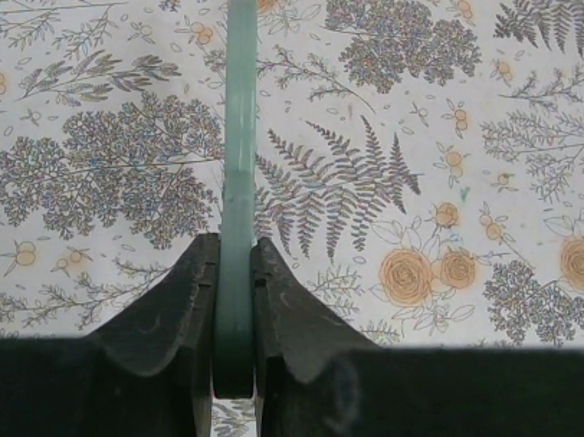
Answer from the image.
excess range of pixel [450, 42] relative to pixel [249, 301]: 0.324 meters
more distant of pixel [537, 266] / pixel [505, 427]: pixel [537, 266]
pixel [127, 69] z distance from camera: 0.372 meters
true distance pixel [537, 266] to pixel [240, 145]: 0.343 meters
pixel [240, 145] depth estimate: 0.160 meters
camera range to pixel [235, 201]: 0.147 meters
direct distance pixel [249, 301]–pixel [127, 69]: 0.295 meters
